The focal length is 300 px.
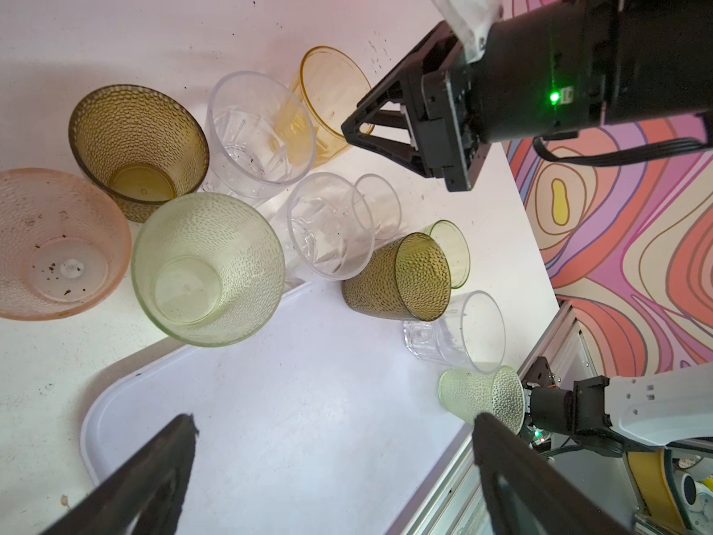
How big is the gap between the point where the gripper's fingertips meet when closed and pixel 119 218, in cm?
16.0

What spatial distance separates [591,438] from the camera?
42.1 centimetres

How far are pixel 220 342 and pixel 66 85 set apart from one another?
236 mm

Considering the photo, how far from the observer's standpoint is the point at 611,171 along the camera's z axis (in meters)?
0.595

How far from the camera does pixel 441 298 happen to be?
293 millimetres

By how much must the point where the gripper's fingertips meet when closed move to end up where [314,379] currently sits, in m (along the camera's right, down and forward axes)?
(-0.035, 0.056, 0.207)

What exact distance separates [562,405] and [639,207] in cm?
38.4

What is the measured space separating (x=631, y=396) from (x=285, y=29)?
578mm

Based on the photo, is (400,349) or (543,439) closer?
(400,349)

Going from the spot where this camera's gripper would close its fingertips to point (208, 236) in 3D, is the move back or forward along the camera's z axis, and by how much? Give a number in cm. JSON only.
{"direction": "forward", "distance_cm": 10.4}

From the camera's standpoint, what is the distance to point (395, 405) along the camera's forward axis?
1.187ft

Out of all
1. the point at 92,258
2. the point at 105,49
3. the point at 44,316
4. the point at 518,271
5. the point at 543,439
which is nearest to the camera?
the point at 44,316

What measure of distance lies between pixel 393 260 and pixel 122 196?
198 mm

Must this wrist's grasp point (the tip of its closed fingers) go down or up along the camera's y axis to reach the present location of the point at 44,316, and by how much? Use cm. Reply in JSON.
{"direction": "up", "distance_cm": 2.7}

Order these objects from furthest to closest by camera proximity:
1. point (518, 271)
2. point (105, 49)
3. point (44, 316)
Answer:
point (518, 271) → point (105, 49) → point (44, 316)

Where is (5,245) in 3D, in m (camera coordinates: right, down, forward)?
(-0.207, -0.012, 0.160)

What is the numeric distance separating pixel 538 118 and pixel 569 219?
619 millimetres

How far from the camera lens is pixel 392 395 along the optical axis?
1.187 feet

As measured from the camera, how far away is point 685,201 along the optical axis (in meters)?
0.542

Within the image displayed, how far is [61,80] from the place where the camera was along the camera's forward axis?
0.694ft

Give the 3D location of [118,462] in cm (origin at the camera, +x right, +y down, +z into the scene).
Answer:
(-16.7, 12.7, 19.8)

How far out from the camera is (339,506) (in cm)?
29.7

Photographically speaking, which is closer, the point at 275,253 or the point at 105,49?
the point at 275,253

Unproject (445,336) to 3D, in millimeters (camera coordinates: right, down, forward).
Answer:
(94, 69, 332)

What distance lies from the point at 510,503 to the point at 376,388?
275mm

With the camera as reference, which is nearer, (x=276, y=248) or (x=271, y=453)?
(x=276, y=248)

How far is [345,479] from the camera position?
30.5cm
